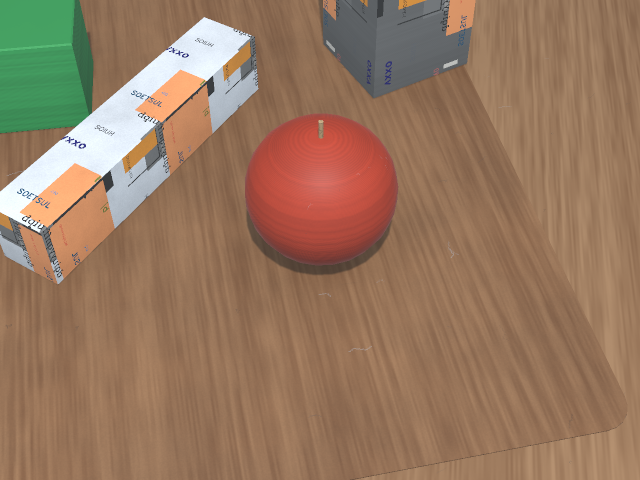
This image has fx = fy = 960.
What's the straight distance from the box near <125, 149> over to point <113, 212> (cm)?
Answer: 3.6
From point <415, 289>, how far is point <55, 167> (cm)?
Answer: 20.2
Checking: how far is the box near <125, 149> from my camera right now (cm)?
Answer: 52.2
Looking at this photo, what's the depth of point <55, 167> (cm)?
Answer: 51.3
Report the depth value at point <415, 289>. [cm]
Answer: 51.1
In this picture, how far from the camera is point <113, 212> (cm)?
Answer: 53.2
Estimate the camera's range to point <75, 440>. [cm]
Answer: 45.2
